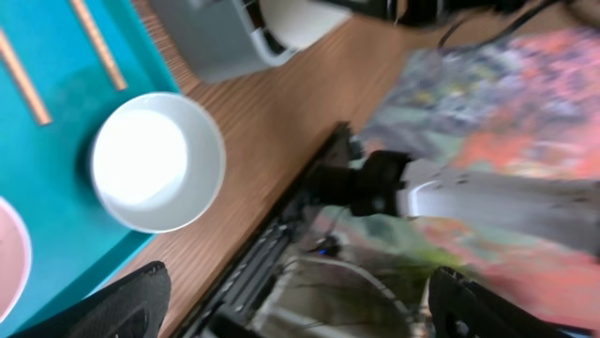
the chopstick at pixel (25, 79) side relative to gripper (left/right) - left
axial distance tip to the chopstick at pixel (25, 79) - 14.9 centimeters
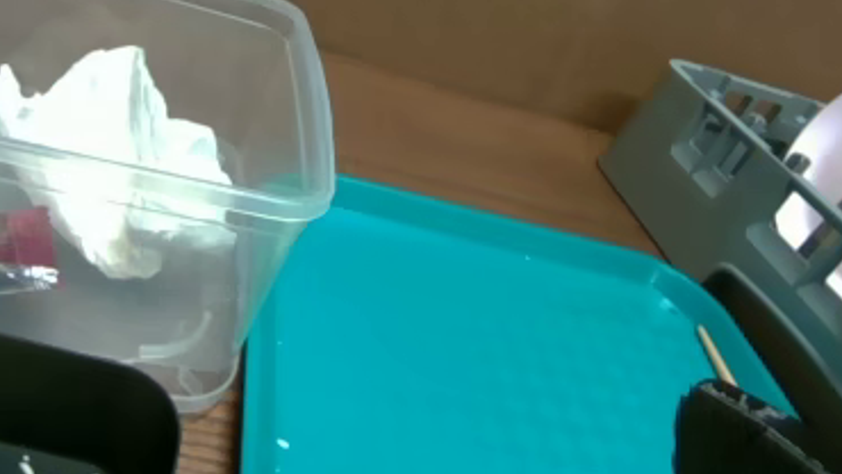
the chopstick at pixel (713, 352) side relative to gripper (left/right) - right
axial distance tip to the chopstick at pixel (713, 352) - 26.7 centimeters
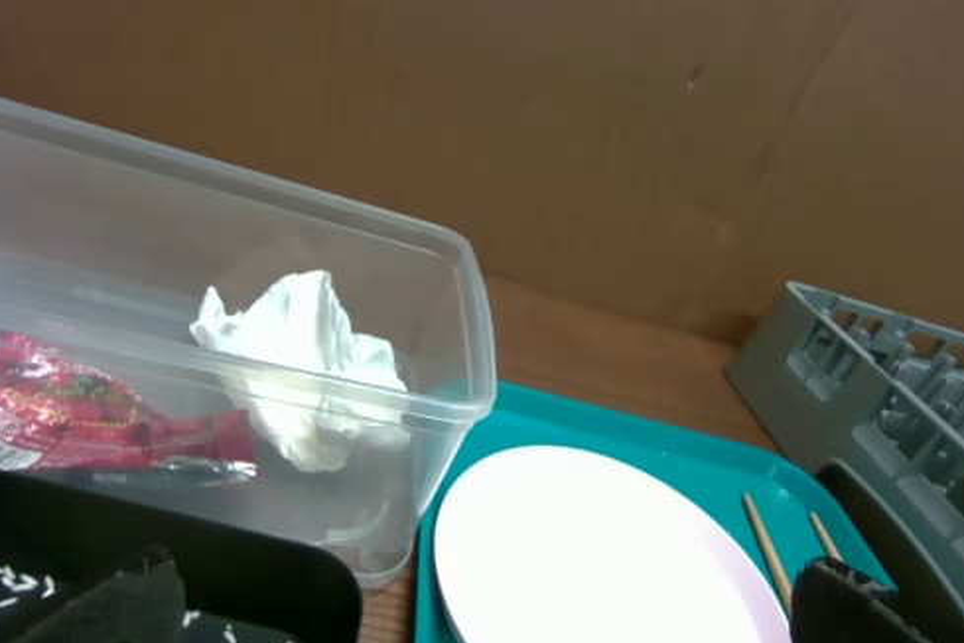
the chopstick at pixel (750, 503) side relative to gripper (left/right) - right
axial distance tip to the chopstick at pixel (750, 503) - 27.7 centimeters
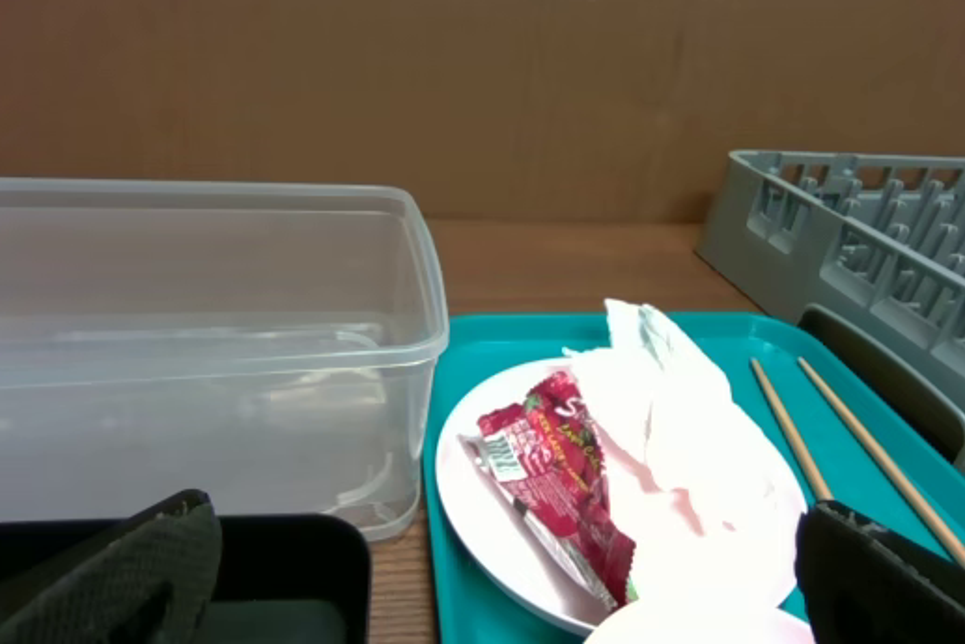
the chopstick at pixel (943, 532) side relative to gripper (left/right) - right
axial distance tip to the chopstick at pixel (943, 532) - 16.1 centimeters
